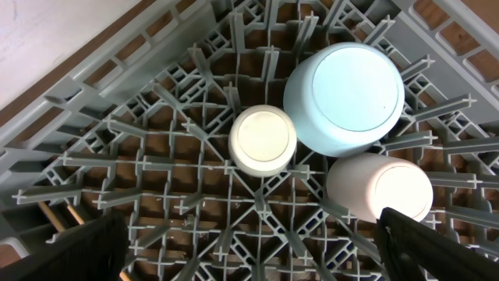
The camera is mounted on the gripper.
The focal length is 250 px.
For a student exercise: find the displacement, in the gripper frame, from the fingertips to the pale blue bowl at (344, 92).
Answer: 0.09 metres right, 0.01 metres up, 0.16 metres forward
